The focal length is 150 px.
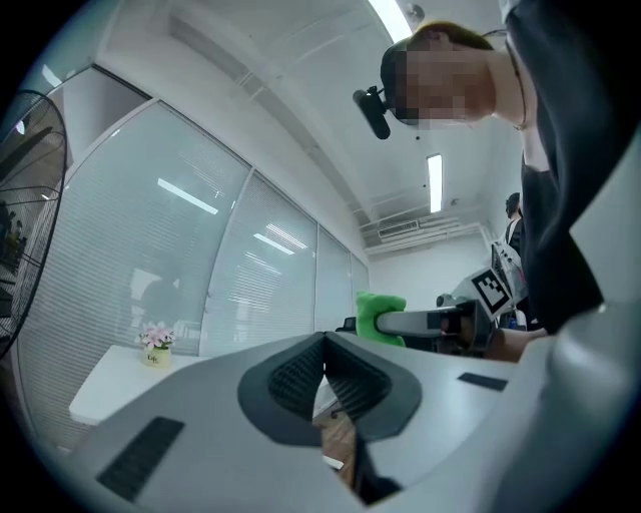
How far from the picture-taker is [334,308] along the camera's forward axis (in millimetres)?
1804

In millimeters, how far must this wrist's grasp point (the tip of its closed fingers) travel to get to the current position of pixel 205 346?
968

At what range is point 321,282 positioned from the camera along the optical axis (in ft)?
5.578

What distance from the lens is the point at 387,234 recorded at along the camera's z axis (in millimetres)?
2883

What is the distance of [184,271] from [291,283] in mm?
850

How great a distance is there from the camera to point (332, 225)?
2215mm

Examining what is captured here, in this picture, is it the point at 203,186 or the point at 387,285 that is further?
the point at 387,285

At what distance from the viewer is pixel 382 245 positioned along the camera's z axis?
3.119m

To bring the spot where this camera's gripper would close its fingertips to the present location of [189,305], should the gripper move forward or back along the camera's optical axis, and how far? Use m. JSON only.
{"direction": "forward", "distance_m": 0.545}

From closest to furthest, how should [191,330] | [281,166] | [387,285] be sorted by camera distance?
[191,330] < [281,166] < [387,285]

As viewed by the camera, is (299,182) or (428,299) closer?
(299,182)

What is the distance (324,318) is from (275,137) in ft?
7.297

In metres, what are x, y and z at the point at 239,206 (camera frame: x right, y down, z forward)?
(-0.619, -0.386, 1.047)

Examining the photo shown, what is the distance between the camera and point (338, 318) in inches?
72.12

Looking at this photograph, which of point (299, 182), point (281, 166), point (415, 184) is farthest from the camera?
point (415, 184)

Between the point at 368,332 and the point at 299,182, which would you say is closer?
the point at 368,332

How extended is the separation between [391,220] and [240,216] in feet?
9.657

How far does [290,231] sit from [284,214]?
0.605ft

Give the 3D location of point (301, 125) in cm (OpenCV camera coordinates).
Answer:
(-24.7, -180.0, 166.0)

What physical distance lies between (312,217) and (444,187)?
2.396 meters

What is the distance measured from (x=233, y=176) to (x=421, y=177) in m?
2.675

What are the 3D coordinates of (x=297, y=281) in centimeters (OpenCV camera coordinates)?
(-21.0, 23.1, 140.2)

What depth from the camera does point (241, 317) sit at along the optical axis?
0.892 metres

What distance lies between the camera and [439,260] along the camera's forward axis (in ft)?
8.422

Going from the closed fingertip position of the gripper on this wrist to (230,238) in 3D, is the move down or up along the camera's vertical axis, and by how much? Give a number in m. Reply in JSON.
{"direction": "up", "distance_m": 0.177}

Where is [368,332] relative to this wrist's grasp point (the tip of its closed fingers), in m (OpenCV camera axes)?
(0.053, 0.042, 0.063)

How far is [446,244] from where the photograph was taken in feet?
8.470
